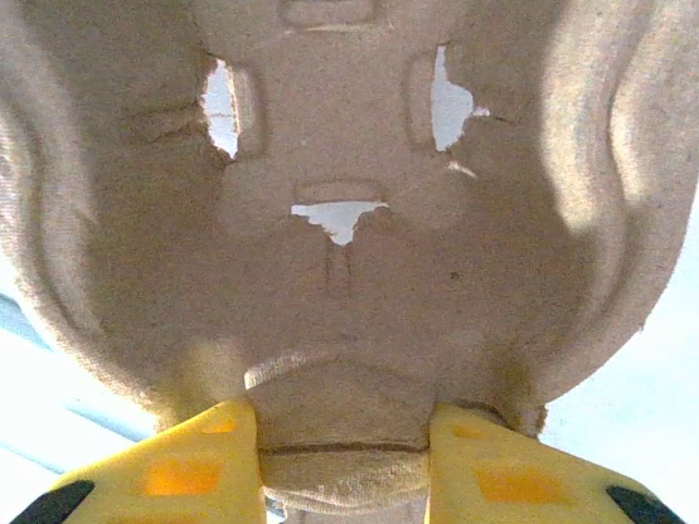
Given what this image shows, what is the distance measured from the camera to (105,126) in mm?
78

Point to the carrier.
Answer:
(344, 203)

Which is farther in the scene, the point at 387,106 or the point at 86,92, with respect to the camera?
the point at 387,106

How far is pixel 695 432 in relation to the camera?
156mm

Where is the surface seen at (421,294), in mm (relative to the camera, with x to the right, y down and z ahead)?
(13, 6, 91)

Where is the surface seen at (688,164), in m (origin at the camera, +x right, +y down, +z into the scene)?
(0.048, -0.014, 0.070)

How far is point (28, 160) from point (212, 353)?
4.3cm

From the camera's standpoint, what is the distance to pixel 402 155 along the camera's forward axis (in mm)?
100

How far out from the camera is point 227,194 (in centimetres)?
9.9

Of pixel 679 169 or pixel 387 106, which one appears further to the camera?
pixel 387 106

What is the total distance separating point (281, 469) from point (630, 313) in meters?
0.062

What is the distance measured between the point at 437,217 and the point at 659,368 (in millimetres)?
101

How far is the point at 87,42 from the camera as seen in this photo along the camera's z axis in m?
0.073

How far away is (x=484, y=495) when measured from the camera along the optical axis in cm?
6.4

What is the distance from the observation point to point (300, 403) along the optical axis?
0.280ft

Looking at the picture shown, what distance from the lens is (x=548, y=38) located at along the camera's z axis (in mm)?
73

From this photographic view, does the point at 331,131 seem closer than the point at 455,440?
No
